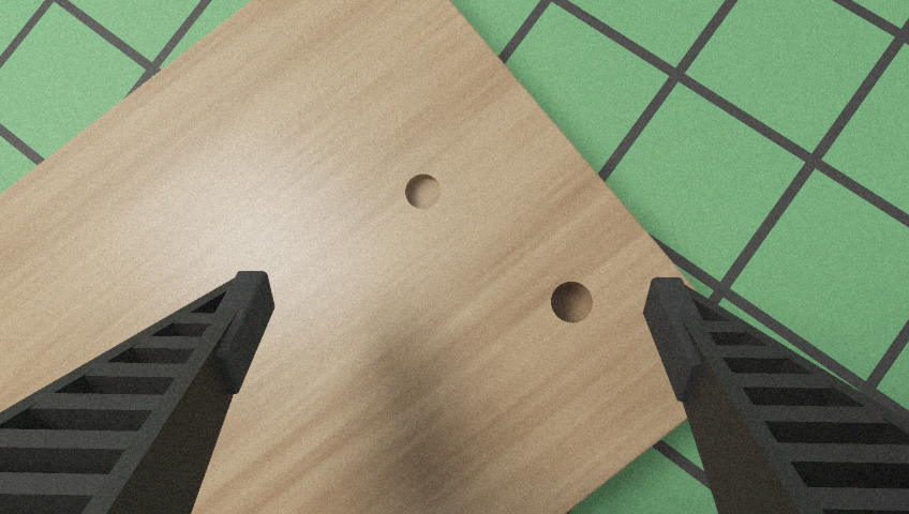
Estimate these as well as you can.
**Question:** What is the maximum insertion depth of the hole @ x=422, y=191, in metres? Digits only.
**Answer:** 0.005

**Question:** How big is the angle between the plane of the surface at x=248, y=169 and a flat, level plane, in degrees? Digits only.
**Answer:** 0

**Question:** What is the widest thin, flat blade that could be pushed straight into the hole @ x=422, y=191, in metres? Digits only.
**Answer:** 0.010

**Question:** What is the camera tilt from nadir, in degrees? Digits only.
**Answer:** 8

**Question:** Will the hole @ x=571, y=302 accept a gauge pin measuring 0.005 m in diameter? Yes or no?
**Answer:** yes

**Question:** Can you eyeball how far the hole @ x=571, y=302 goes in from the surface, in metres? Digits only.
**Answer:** 0.015

